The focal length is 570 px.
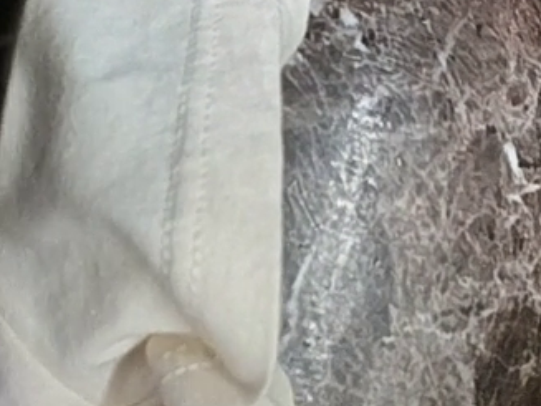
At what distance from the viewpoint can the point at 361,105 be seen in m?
0.130

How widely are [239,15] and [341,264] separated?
5.7 cm

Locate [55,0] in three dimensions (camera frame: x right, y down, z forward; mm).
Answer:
(-43, -41, 104)

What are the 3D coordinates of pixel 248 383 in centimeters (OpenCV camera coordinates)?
(-0.3, 2.8, 8.6)

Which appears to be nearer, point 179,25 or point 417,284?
point 179,25

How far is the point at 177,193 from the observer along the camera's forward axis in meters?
0.086

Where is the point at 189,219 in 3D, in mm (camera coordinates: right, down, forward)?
(-12, 3, 85)

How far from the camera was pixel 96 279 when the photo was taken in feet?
0.293

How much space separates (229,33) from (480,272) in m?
0.082

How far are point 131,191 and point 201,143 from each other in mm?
13

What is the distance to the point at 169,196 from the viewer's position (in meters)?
0.086

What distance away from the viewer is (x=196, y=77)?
9.7cm

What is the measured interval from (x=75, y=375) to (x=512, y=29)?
140mm

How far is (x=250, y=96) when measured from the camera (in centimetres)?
9.7

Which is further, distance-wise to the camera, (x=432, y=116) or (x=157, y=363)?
(x=432, y=116)

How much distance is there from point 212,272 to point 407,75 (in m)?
0.079

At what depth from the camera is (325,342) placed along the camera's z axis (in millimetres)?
120

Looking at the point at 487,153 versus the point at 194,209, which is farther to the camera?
the point at 487,153

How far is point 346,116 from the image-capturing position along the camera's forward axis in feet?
0.423

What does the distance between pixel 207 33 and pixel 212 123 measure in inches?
0.84

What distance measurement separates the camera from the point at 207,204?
0.283 ft
